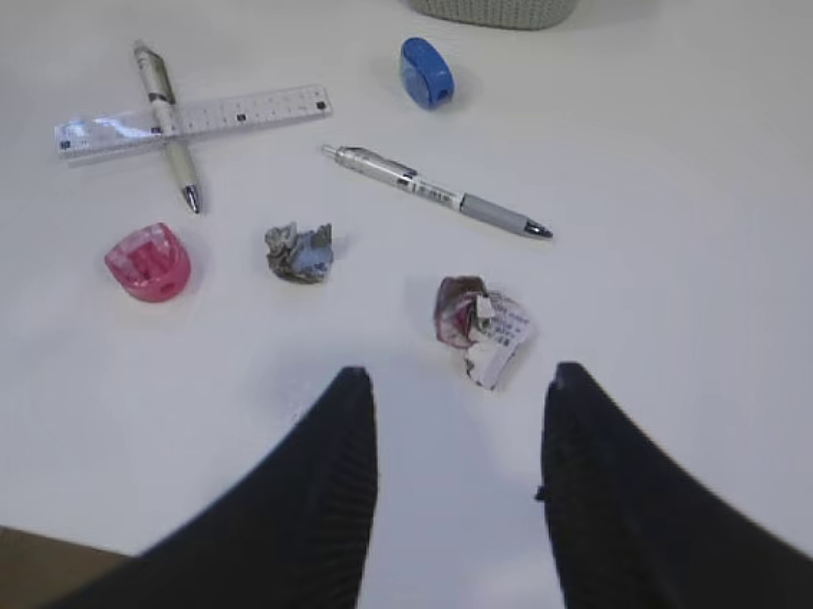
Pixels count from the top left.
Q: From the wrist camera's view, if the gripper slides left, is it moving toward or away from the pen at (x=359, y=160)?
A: Toward
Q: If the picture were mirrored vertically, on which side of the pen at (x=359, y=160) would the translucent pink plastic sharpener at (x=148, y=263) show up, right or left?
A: Left
